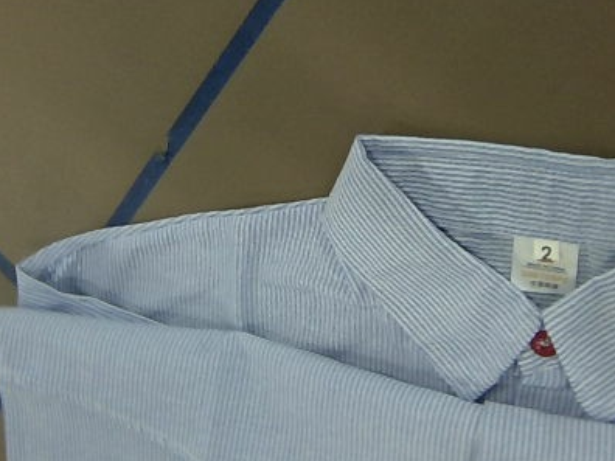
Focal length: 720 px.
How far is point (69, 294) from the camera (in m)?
0.371
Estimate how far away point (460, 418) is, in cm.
28.9
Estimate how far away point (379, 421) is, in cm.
30.4
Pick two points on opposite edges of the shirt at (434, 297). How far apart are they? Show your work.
Physical size: about 10.9 cm
Endpoints: (420, 384), (462, 141)
Size in pixels = sqrt((462 - 420)^2 + (384 - 141)^2) = 247 px
